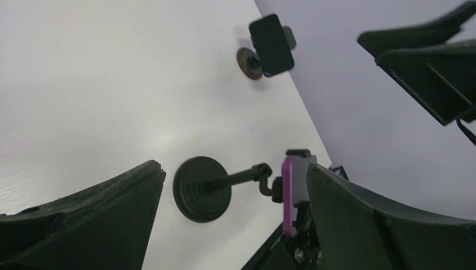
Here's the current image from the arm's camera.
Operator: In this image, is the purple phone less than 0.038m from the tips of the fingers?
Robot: no
